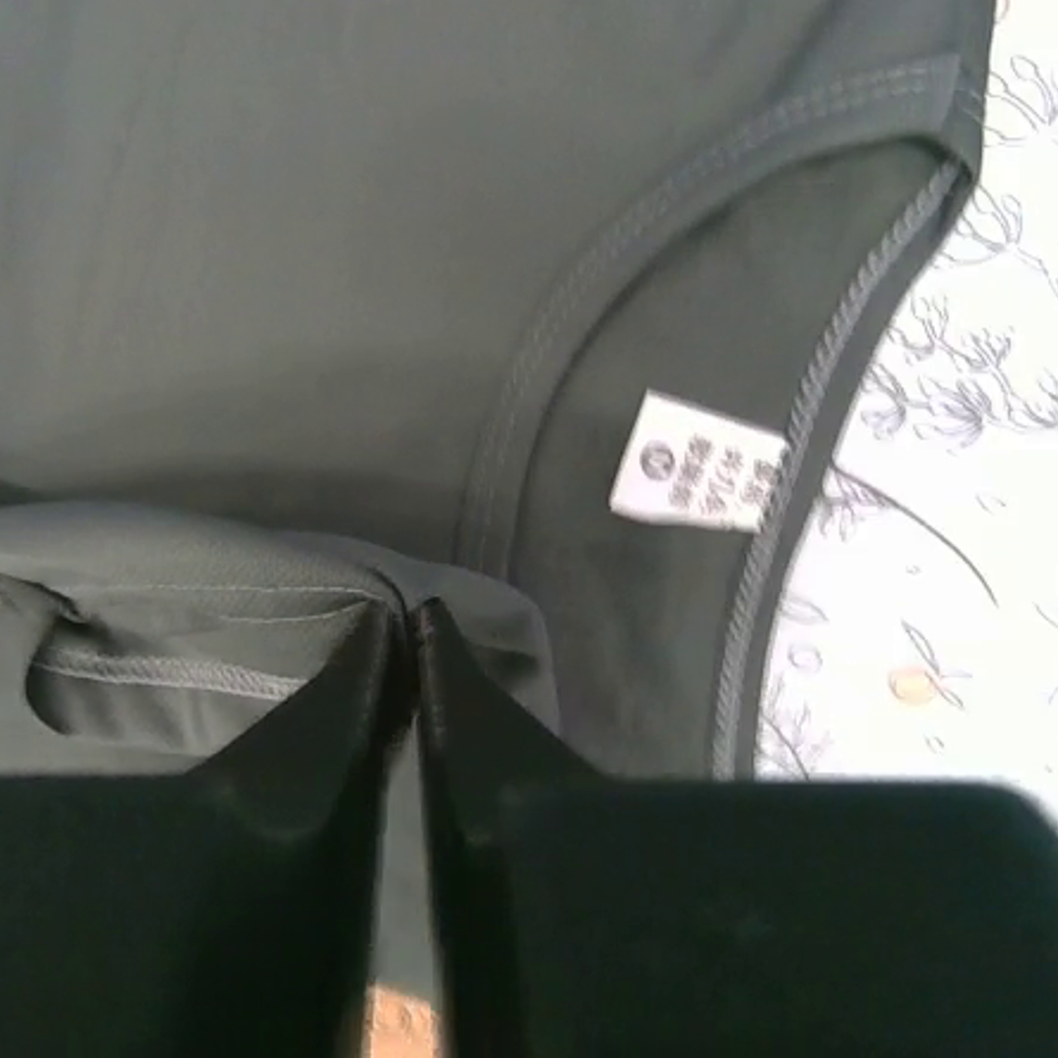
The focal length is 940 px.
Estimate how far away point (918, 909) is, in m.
0.031
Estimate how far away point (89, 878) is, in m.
0.032
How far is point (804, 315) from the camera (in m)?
0.189
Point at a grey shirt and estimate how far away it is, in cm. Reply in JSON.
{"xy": [127, 205], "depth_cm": 22.0}
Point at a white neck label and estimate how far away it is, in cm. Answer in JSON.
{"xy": [695, 460], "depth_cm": 20.0}
